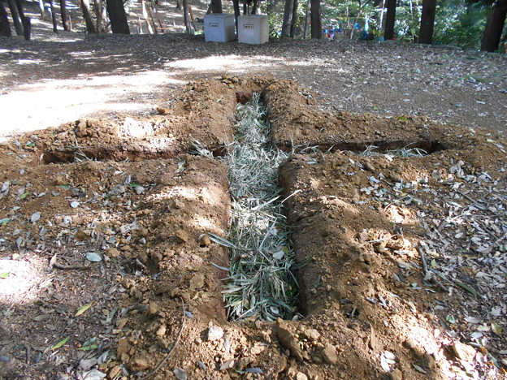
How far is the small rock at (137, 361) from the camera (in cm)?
167.8
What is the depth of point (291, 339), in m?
1.741
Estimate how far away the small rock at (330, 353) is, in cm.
166.4
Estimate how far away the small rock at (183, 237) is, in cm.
240.2
